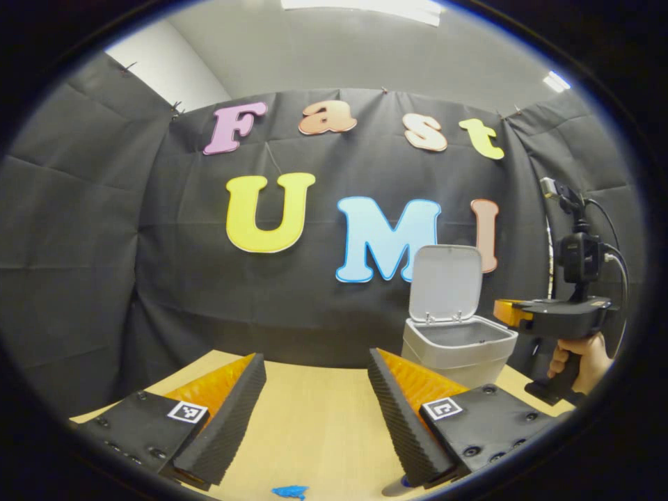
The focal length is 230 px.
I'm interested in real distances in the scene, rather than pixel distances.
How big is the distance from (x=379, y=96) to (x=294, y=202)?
1.620 ft

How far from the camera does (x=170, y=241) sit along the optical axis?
0.519 meters

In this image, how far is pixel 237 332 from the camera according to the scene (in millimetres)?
503

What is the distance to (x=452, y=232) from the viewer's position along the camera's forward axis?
19.42 inches

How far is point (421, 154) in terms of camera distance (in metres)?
0.512

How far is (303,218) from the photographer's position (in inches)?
19.90

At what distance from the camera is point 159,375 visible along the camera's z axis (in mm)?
495

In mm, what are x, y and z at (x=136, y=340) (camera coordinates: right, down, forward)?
(-691, 363, 492)

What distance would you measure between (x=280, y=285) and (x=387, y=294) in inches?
9.97

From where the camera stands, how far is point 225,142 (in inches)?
21.21

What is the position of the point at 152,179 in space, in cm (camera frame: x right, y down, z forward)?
(-60.8, -28.5, 53.7)

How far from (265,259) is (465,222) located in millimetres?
511

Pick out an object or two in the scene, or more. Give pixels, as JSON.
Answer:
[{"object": "booth wall", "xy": [77, 277]}]

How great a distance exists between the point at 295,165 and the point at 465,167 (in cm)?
46.9

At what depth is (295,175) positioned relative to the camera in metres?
0.515
